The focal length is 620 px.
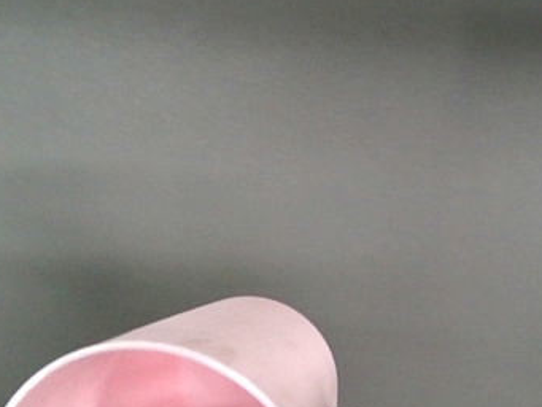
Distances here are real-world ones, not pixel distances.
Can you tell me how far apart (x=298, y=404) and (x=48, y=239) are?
0.399 metres

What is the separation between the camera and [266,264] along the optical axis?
0.456 meters

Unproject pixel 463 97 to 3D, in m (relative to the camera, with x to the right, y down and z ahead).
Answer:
(0.132, -0.073, 0.413)

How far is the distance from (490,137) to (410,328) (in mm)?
146

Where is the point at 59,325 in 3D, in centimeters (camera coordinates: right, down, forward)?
(-16.4, 9.6, 50.2)

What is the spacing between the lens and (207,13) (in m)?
0.454

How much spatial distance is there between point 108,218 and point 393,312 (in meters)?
0.225

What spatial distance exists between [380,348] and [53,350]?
10.21 inches

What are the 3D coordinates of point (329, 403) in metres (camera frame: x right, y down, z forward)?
(0.017, 0.059, 0.178)

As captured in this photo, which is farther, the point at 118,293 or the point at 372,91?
the point at 118,293

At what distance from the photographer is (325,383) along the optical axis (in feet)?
0.595

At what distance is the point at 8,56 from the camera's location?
0.495 meters

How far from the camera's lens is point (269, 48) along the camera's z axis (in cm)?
44.5

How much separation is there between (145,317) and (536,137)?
31.6 cm

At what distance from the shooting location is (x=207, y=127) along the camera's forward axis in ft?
1.509

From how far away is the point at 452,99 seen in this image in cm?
41.5

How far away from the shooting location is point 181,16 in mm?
459

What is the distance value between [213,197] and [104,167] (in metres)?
0.088

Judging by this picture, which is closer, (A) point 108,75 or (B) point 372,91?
(B) point 372,91

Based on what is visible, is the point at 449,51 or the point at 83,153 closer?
the point at 449,51

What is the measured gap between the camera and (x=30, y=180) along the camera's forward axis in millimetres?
499
